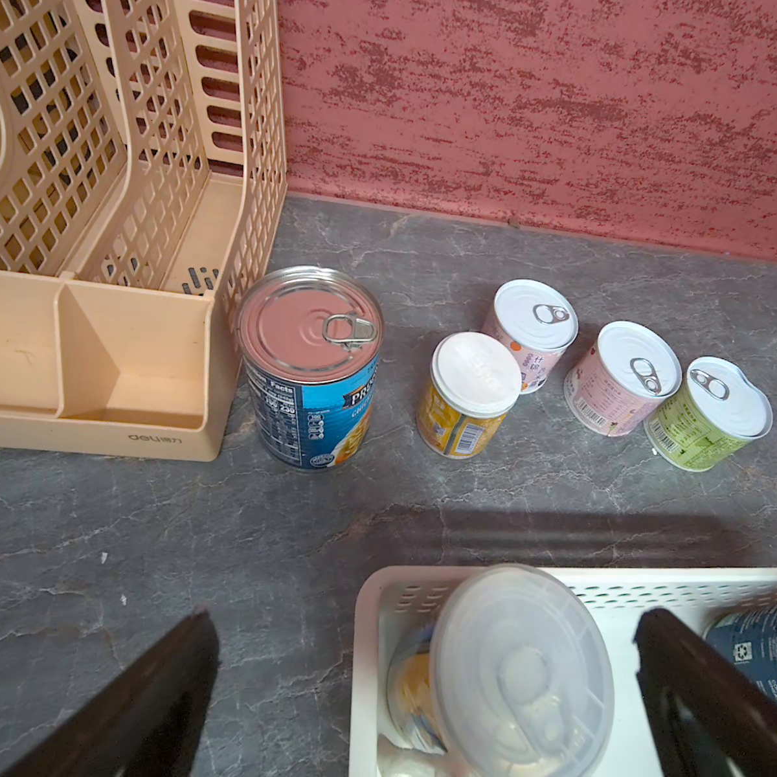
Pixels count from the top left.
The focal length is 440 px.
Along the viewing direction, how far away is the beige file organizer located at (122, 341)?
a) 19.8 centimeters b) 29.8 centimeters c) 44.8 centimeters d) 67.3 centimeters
b
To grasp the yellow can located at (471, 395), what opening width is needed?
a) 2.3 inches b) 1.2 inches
a
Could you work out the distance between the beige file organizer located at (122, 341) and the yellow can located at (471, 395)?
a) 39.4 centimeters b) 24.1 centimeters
b
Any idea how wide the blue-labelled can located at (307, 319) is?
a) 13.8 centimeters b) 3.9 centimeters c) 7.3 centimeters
c
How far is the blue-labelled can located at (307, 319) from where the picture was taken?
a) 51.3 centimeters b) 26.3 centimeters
b
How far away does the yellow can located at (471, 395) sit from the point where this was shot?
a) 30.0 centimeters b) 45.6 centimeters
a
